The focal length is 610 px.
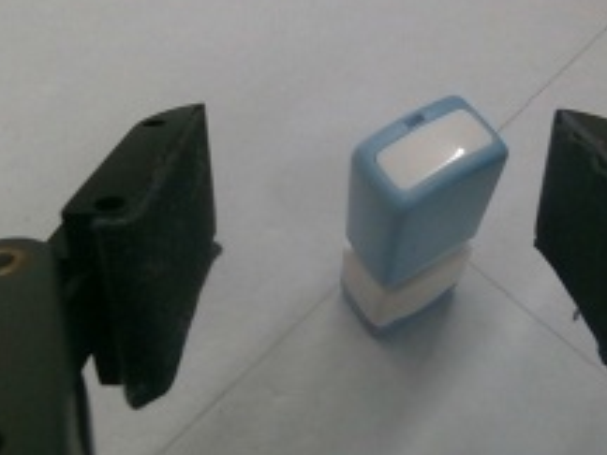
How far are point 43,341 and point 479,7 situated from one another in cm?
16.8

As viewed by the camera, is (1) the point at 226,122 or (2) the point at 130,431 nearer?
(2) the point at 130,431

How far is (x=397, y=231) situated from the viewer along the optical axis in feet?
0.308

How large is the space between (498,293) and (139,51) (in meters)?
0.123

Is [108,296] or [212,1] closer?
[108,296]

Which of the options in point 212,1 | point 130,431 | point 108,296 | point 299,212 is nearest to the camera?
point 108,296

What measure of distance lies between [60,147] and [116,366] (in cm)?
10.0

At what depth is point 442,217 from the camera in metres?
0.099

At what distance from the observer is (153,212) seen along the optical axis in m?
0.081

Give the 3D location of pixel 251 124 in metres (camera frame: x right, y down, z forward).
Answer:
(-0.014, -0.028, 0.168)

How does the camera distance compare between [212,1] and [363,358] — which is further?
[212,1]

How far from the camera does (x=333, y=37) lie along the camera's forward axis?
182mm

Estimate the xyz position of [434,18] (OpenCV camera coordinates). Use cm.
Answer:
(4.0, -6.5, 18.4)

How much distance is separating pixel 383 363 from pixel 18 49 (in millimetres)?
141

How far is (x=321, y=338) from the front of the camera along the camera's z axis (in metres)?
0.139

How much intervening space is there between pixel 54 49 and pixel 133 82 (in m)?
0.029

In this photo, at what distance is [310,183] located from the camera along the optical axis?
0.519 feet

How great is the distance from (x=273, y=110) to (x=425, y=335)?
74 mm

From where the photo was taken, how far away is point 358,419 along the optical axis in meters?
0.130

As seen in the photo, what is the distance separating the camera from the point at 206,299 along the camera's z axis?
0.475ft

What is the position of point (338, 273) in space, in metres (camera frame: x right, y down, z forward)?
(0.009, 0.011, 0.146)

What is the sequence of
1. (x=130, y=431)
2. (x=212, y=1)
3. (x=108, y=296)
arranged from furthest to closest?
(x=212, y=1)
(x=130, y=431)
(x=108, y=296)

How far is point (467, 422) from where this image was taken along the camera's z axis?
0.129m
